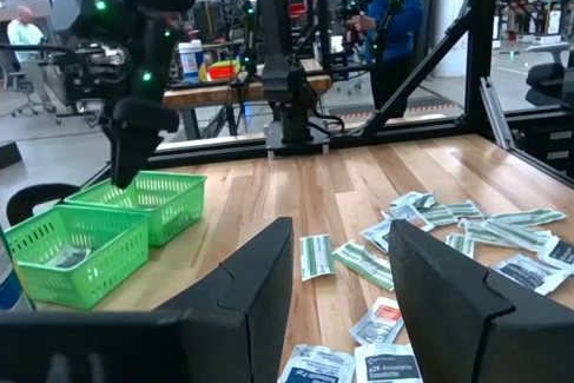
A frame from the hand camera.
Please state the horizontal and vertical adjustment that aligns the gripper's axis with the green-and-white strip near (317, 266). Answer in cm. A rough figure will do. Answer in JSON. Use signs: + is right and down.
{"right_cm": -1, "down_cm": 18}
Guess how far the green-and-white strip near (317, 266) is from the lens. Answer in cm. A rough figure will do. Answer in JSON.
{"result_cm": 41}
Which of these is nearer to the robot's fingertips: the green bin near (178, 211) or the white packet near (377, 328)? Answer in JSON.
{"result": "white packet"}
